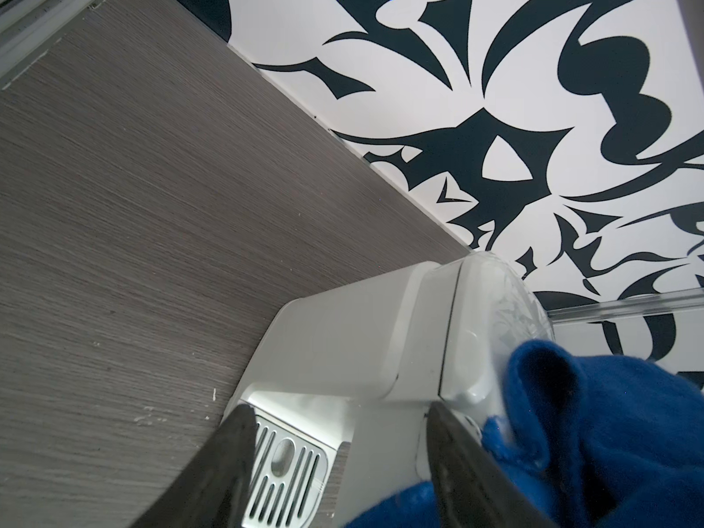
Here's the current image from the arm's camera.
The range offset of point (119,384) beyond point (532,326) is 5cm.
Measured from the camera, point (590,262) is 71cm away.
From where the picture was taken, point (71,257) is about 22cm away.
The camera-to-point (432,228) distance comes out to 59cm.
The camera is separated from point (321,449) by 30cm.
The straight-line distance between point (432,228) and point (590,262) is 41cm.
